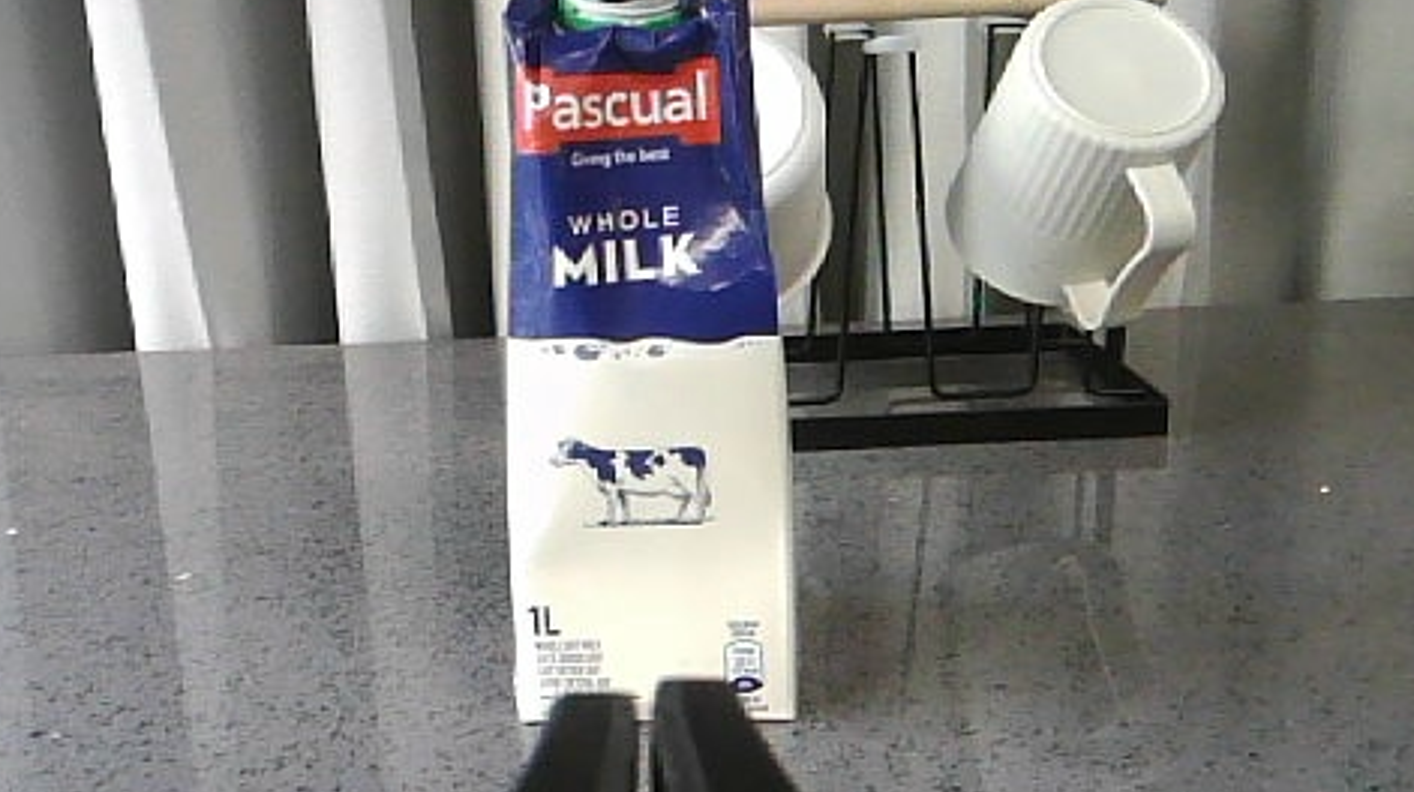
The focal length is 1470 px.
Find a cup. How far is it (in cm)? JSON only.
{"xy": [1070, 208], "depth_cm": 54.7}
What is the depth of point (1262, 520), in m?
0.511
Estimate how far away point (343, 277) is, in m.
0.773
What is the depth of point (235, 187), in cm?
76.4
